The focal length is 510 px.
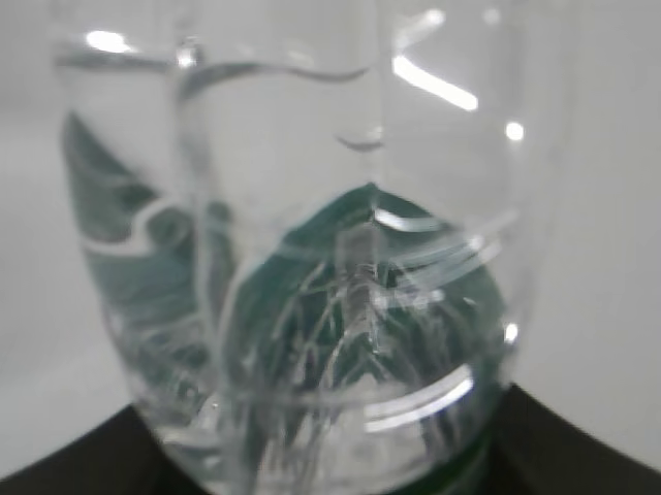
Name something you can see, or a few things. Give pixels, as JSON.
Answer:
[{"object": "bottle", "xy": [310, 258]}]

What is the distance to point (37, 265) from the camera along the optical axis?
0.743 feet

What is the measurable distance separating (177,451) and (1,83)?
193mm

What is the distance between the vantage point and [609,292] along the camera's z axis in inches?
12.82

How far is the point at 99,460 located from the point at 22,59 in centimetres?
20.1

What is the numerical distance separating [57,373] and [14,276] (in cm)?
5.5

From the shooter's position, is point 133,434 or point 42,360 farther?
point 42,360

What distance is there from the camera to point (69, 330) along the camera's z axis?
0.247 m

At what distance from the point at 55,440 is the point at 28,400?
29 mm

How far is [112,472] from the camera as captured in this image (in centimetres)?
6.3

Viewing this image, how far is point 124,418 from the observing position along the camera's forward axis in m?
0.078

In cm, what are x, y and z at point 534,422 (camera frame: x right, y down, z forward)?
(3.0, 2.9, 7.5)

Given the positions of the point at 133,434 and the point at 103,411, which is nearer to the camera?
the point at 133,434

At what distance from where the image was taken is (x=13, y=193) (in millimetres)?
212

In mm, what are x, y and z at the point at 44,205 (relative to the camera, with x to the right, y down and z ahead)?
(-129, -10, 228)

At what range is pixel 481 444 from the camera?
0.238 feet

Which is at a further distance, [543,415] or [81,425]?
[81,425]

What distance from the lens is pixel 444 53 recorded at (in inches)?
13.47
